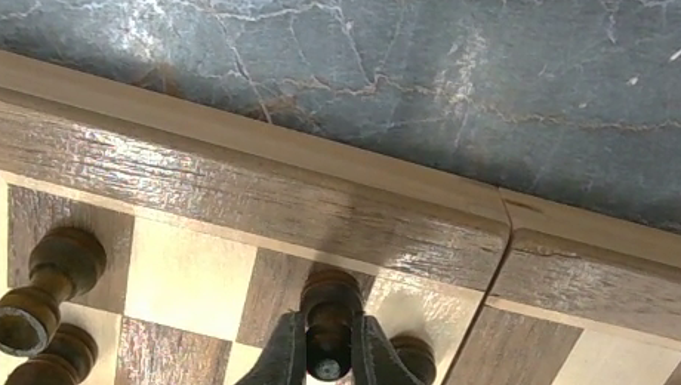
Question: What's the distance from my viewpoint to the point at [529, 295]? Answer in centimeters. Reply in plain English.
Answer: The point at [529, 295] sits 15.8 cm from the camera.

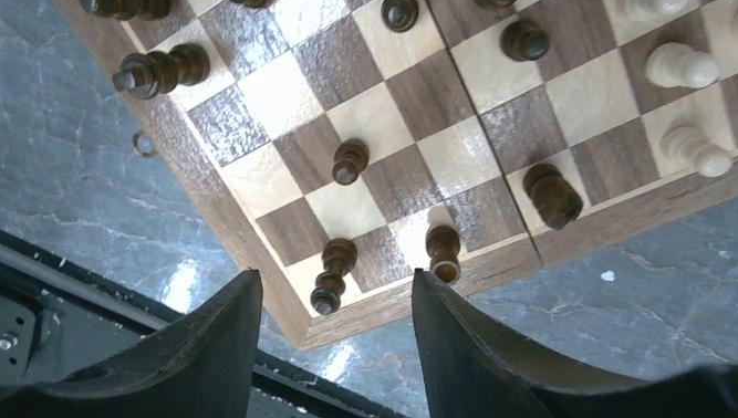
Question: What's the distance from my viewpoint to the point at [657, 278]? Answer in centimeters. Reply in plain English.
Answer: The point at [657, 278] sits 26.1 cm from the camera.

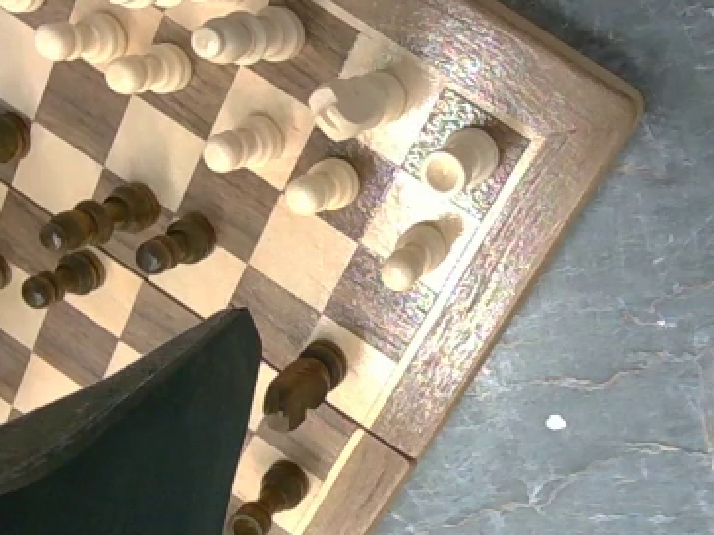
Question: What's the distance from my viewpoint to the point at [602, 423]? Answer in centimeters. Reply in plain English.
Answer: The point at [602, 423] sits 29.2 cm from the camera.

